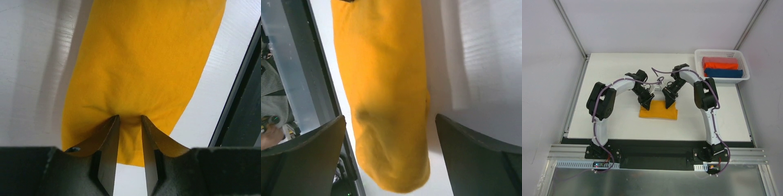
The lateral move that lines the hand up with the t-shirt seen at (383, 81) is 0.005 m to the left.
